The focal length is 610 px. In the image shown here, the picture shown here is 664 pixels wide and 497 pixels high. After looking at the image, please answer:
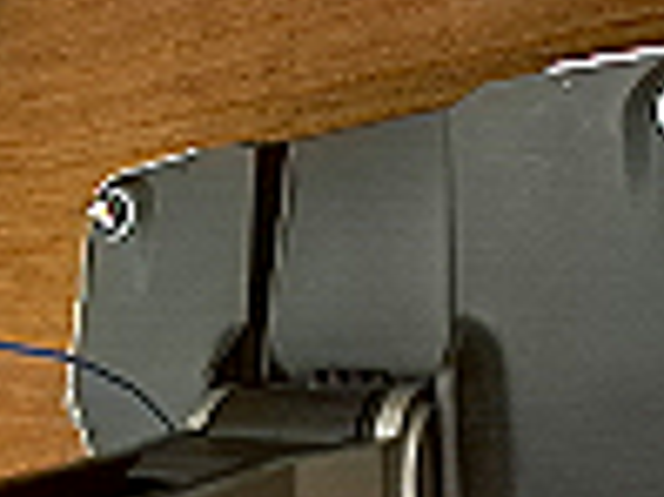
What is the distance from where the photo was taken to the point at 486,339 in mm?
434

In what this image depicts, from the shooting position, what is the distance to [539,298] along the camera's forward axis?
427mm

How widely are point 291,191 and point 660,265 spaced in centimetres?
33.6

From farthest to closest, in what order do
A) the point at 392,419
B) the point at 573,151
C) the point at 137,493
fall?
the point at 573,151, the point at 392,419, the point at 137,493

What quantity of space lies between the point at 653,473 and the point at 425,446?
0.144 m

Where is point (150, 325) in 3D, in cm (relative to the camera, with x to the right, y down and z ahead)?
(-18.0, 7.7, 60.2)

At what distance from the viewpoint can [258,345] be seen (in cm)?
54.9

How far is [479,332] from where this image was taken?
0.437 m

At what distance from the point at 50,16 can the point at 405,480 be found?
3.444ft

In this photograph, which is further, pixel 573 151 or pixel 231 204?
pixel 231 204

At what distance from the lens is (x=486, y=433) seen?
16.34 inches

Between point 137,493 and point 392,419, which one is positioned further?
point 392,419

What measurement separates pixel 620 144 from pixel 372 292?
0.733 feet

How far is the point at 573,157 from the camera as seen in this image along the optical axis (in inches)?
17.34

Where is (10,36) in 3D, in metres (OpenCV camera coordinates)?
(-0.594, -0.391, 1.140)

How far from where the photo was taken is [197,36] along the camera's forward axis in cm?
80.8

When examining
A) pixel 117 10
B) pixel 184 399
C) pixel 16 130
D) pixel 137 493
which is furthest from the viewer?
pixel 16 130

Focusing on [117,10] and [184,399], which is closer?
[184,399]

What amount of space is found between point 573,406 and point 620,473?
0.049m

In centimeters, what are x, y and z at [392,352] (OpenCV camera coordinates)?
(5.0, 8.6, 49.6)

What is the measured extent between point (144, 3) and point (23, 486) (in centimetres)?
82.7

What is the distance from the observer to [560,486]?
15.40 inches

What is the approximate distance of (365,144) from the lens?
0.589m
